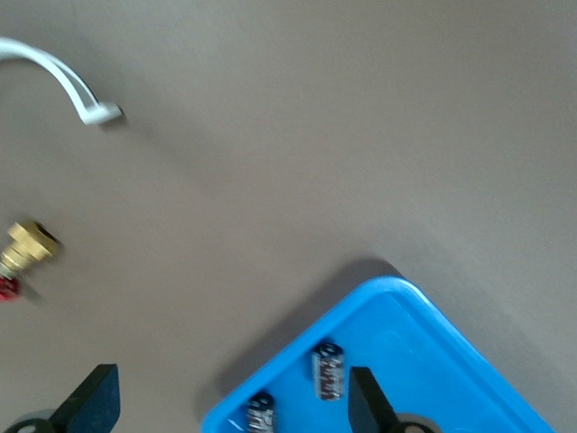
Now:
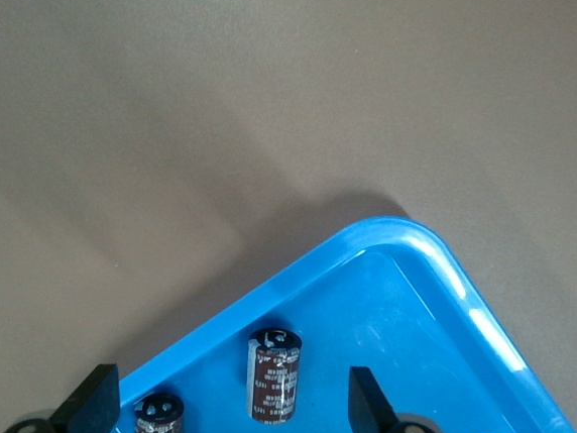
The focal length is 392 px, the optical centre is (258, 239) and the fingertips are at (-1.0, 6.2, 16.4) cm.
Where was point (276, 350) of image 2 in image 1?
[329, 357]
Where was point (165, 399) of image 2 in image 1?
[263, 396]
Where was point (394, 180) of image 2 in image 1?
[386, 251]
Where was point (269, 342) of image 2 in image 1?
[324, 353]
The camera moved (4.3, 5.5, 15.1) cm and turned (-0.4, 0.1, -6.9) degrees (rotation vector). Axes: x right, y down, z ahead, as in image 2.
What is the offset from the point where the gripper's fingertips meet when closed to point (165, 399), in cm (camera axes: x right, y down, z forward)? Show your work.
Match in image 1: (263, 396)
Lens distortion: small
Without the rotation = (263, 396) rotated by (0.4, -0.1, 6.9) degrees = (244, 392)
Parallax in x = 244 - 165 = 79 px
Pixels from centre = 244 - 258 = -14 px
Depth = (focal length · move right - pixels from centre · move ahead) / parallax = (392 · 4.3 - (-14) · 15.1) / 79 = (1685.6 - (-211.4)) / 79 = 1897 / 79 = 24.0 cm
Right of the camera = (x - centre x) · depth / focal length = (165 - 258) · 24.0 / 392 = -5.7 cm
Down from the camera = (y - centre y) · depth / focal length = (399 - 239) · 24.0 / 392 = 9.8 cm
From the fingertips = (right, down, depth) - fingertips = (-5.7, 9.8, 24.0) - (-1.0, 6.2, 16.4) = (-4.7, 3.6, 7.6) cm
Between the fingers? no
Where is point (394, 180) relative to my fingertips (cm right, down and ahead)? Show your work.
Match in image 1: (386, 251)
Lens distortion: small
Without the rotation = (386, 251) rotated by (0.4, -0.1, 6.9) degrees = (383, 263)
Parallax in y = 263 - 180 = 83 px
Pixels from centre = 263 - 239 = 24 px
Depth = (focal length · move down - pixels from centre · move ahead) / parallax = (392 · 5.5 - 24 · 15.1) / 83 = (2156 - 362.4) / 83 = 1793.6 / 83 = 21.6 cm
Right of the camera = (x - centre x) · depth / focal length = (394 - 258) · 21.6 / 392 = 7.5 cm
Down from the camera = (y - centre y) · depth / focal length = (180 - 239) · 21.6 / 392 = -3.3 cm
From the fingertips = (right, down, depth) - fingertips = (7.5, -3.3, 21.6) - (-1.0, 6.2, 16.4) = (8.5, -9.5, 5.2) cm
Between the fingers? no
